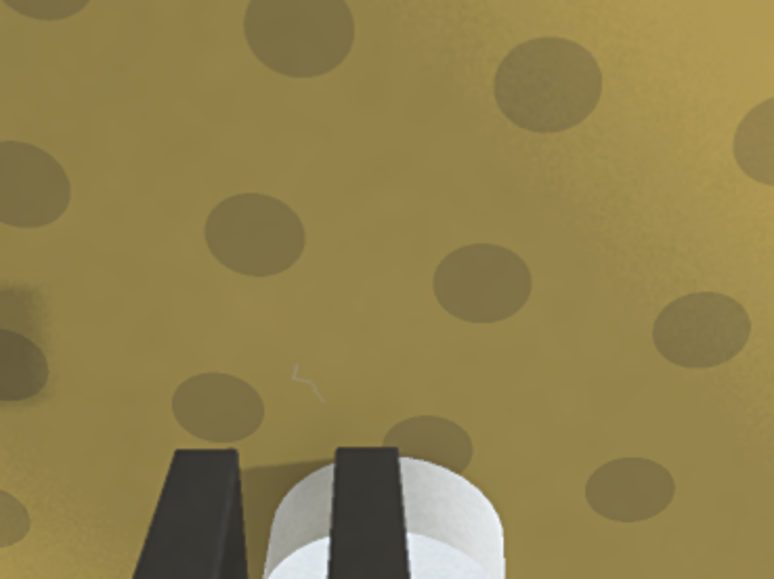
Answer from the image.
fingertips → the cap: 3.5 cm
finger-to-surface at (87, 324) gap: 4.1 cm
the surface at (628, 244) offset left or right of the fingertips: right 3.4 cm
